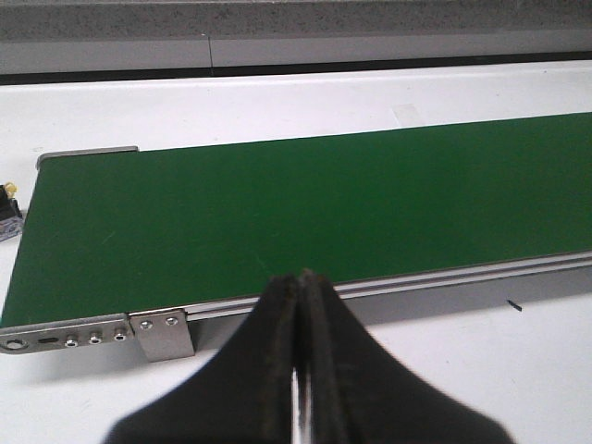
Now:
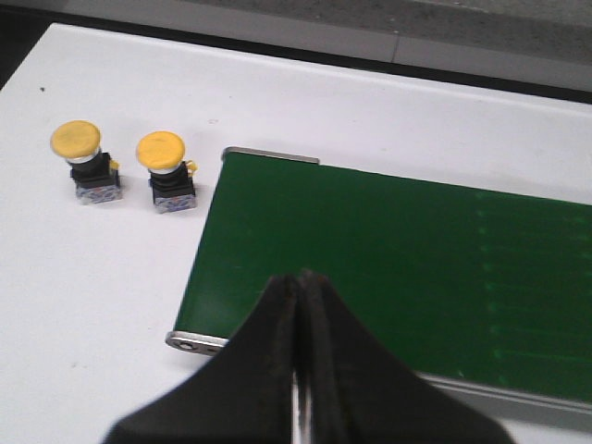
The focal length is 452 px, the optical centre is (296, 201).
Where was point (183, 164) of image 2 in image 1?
[2, 187]
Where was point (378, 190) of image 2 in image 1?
[201, 161]
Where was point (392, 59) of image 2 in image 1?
[211, 64]
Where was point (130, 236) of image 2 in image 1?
out of view
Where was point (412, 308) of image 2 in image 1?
[244, 250]
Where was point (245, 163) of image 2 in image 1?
[62, 166]
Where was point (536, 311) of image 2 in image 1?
[352, 224]
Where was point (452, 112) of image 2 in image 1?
[274, 97]
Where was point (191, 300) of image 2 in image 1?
[14, 301]
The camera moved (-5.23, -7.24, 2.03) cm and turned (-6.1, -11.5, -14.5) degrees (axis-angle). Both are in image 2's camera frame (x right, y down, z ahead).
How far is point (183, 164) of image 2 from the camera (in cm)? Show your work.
Match in image 1: (2, 187)
Lens distortion: small
Without the rotation = (2, 187) rotated by (6.1, 11.5, 14.5) degrees = (130, 86)
Disparity in y = 86 - 164 = -78 px
Pixels from centre = 86 - 201 = -115 px
Depth = (focal length * move down - pixels from centre * move ahead) / disparity = (452 * (-7.24) - (-115) * 2.03) / (-78) = (-3272.48 - (-233.45)) / (-78) = -3039.03 / (-78) = 39.0 cm
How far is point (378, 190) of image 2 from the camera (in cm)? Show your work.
Match in image 1: (201, 161)
Lens distortion: small
Without the rotation = (201, 161) rotated by (6.1, 11.5, 14.5) degrees = (310, 102)
Disparity in y = 102 - 190 = -88 px
Pixels from centre = 102 - 201 = -99 px
Depth = (focal length * move down - pixels from centre * move ahead) / disparity = (452 * (-7.24) - (-99) * 2.03) / (-88) = (-3272.48 - (-200.97)) / (-88) = -3071.51 / (-88) = 34.9 cm
